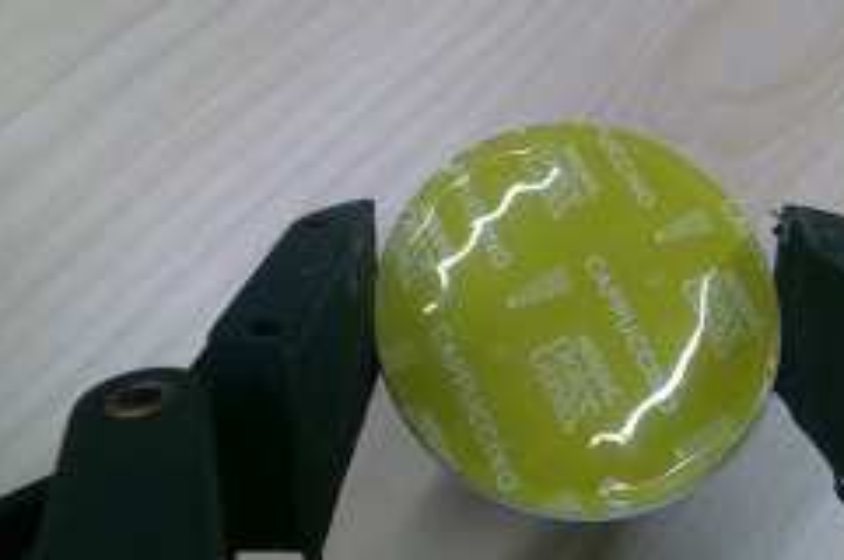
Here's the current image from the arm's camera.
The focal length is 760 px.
The yellow-green capsule width? A rough figure will do.
=> Approx. 0.05 m
So how far away from us is the yellow-green capsule in this picture? A rough figure will do.
=> Approx. 0.08 m
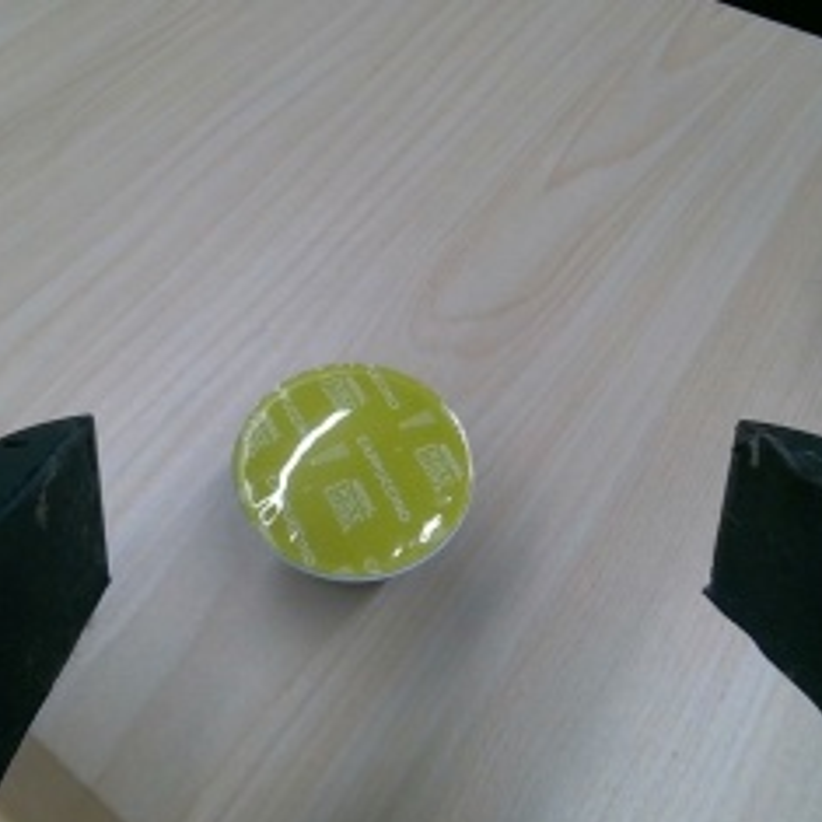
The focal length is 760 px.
The yellow-green foil lid width? A rough figure will do.
=> Approx. 0.05 m
So how far away from us is the yellow-green foil lid in this picture? A rough figure will do.
=> Approx. 0.17 m
